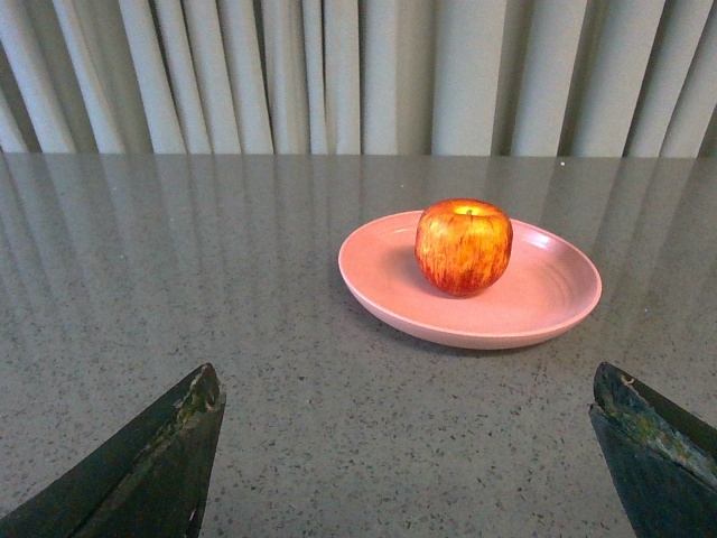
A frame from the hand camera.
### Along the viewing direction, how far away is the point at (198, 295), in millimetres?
351 millimetres

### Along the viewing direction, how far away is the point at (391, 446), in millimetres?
228 millimetres

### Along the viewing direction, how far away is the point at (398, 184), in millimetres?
598 millimetres

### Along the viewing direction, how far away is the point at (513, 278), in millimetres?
364 millimetres

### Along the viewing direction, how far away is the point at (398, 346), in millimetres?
297 millimetres

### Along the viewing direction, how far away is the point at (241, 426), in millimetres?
238 millimetres

